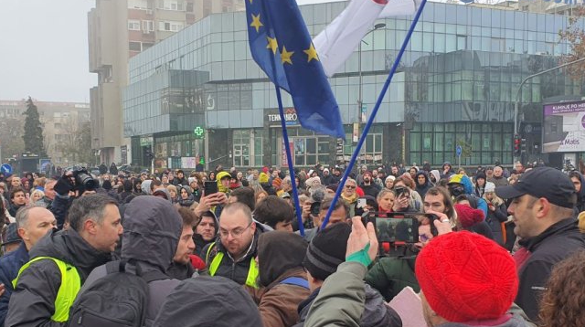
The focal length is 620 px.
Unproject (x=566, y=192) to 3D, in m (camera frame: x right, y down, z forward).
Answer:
(1.63, 0.18, 3.83)

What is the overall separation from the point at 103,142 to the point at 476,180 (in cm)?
6567

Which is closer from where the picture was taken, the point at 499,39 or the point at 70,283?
the point at 70,283

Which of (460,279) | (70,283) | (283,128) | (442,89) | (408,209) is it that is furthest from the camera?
(442,89)

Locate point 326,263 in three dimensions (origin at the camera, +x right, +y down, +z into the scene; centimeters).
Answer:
(16, 46, 286)

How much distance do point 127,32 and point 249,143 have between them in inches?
1269

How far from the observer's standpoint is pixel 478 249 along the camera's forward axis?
6.43 feet

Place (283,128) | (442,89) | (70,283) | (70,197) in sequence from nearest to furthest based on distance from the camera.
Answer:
1. (70,283)
2. (283,128)
3. (70,197)
4. (442,89)

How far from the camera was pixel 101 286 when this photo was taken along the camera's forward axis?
2.59 meters

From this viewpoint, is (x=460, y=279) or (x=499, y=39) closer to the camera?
(x=460, y=279)

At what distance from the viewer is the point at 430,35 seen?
5064 centimetres

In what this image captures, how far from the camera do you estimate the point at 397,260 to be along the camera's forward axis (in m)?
4.32

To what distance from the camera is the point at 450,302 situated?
190 centimetres

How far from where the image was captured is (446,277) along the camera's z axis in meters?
1.92

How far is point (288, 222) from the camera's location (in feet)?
17.3

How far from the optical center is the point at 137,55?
7223cm

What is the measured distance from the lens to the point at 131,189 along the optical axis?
1196 centimetres

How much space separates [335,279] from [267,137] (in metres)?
49.2

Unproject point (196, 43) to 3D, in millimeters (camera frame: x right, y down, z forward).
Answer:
(-8445, -10560, 54651)

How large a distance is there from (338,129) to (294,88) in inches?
18.4

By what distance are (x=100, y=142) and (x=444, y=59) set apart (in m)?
46.3

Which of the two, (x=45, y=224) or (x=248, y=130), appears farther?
(x=248, y=130)

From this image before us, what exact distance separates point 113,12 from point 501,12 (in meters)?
46.9
